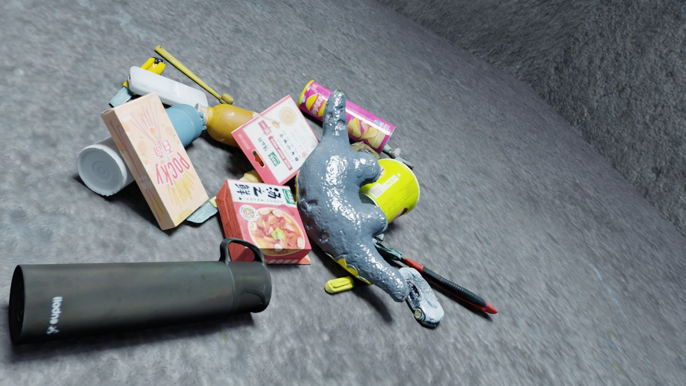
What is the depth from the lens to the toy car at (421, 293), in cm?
76.3
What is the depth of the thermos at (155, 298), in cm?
49.7
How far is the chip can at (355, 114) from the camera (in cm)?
107.2
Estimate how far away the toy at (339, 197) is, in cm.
75.3
